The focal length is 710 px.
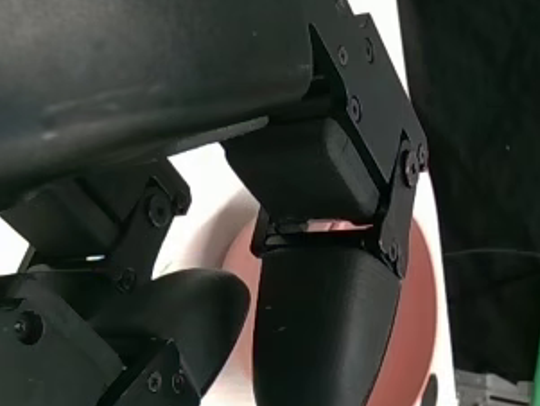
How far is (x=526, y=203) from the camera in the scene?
955mm

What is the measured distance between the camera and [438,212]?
1.022 meters

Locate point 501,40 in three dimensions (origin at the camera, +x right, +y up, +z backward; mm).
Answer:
(280, 196, -863)

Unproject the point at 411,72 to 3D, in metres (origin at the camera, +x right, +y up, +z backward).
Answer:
(0.184, 0.167, -0.932)

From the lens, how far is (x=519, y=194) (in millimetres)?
954

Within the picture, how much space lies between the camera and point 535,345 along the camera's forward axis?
42.06 inches

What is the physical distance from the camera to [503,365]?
111.5cm

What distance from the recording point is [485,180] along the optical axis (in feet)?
3.165

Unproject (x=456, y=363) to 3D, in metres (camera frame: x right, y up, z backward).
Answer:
(0.313, -0.269, -1.157)

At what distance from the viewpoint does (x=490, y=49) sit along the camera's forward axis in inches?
34.36

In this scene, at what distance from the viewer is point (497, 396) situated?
115.8cm

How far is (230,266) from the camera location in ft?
1.169
